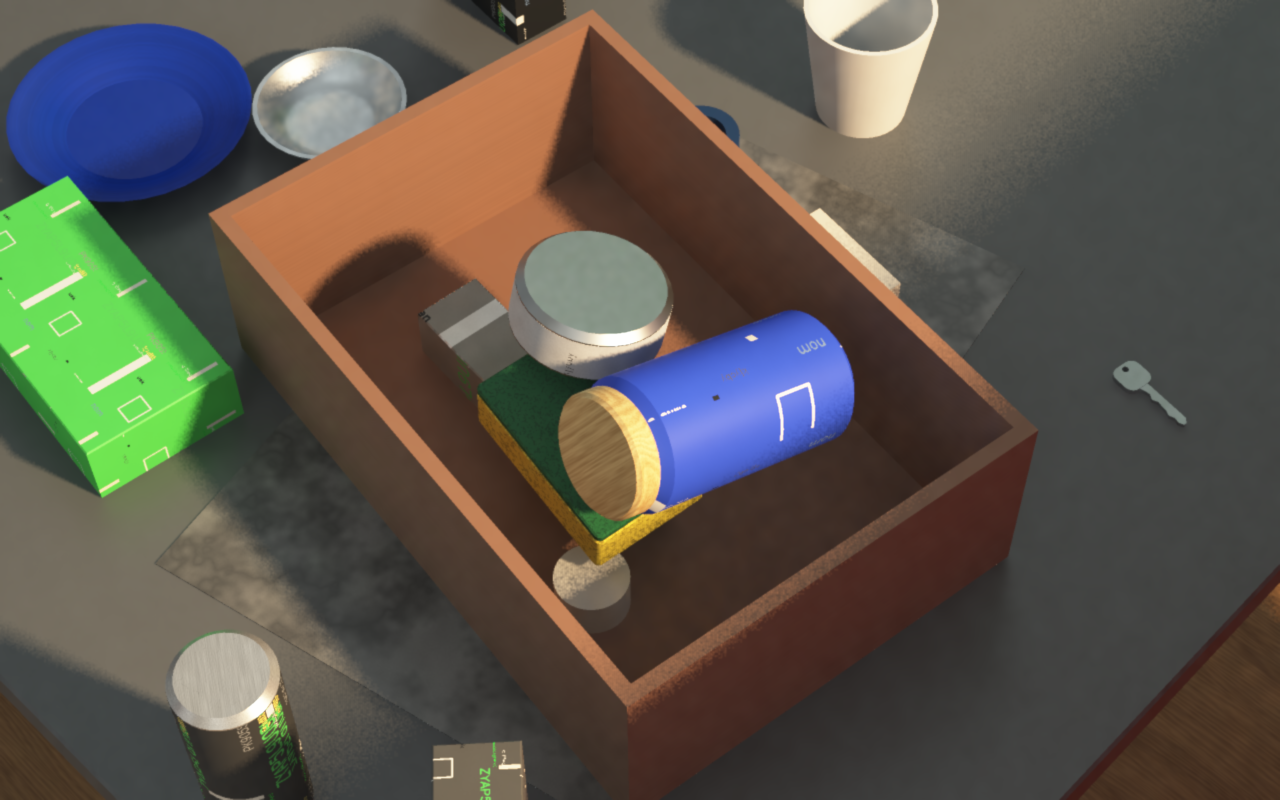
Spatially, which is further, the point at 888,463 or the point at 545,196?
the point at 545,196

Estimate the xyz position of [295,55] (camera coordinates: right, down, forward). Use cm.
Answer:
(-22.0, -22.0, 141.8)

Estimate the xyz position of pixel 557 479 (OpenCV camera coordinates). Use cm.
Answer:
(-4.3, 4.1, 115.6)

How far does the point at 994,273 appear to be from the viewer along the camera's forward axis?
1337 mm

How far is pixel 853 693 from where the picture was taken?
46.09 inches

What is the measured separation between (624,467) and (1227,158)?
522 millimetres

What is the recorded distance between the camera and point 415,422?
127.1 cm

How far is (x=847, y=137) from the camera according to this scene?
1404 millimetres

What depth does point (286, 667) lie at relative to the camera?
118.2 cm

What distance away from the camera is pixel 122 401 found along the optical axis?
1.232 metres

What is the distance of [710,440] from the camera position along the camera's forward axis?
1093 mm

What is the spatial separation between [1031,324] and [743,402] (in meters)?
0.280

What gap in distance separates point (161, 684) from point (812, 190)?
499 mm

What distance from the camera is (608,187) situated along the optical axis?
137.6cm

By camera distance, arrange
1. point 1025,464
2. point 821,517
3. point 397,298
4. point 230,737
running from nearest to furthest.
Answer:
point 230,737 < point 1025,464 < point 821,517 < point 397,298

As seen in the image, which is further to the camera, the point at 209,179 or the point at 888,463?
the point at 209,179

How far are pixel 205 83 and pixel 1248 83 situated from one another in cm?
67.0
